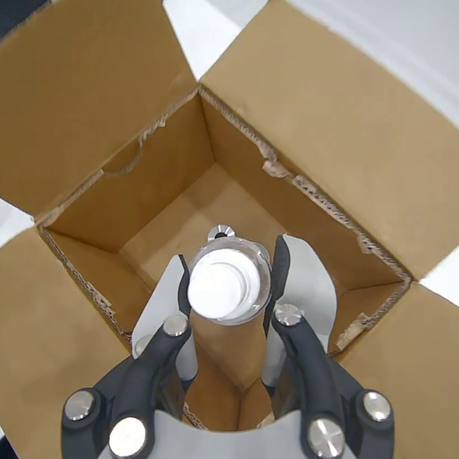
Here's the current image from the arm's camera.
> Tell me how wide the white cap located at (226, 286) is. Measure in inches. No need to be exact. Digits only.
1
> How far from the box located at (281, 137) is the white cap located at (226, 286) in inches? No need to be exact. Digits only.
9
> Determine whether the white cap located at (226, 286) or the box located at (281, 137) is closer to the camera.
white cap
